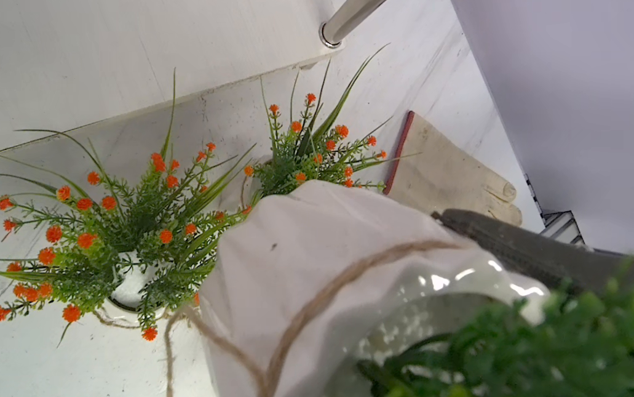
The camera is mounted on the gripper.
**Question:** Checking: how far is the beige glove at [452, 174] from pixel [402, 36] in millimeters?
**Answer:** 210

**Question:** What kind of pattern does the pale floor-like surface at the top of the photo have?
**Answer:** It has faint grey streaks, like marble.

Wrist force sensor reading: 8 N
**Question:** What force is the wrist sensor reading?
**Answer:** The wrist force sensor reads 8 N.

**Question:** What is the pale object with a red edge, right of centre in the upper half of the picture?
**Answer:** It is a work glove.

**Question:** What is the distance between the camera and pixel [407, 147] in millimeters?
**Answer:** 600

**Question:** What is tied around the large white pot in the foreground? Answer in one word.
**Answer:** Twine

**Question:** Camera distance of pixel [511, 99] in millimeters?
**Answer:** 751

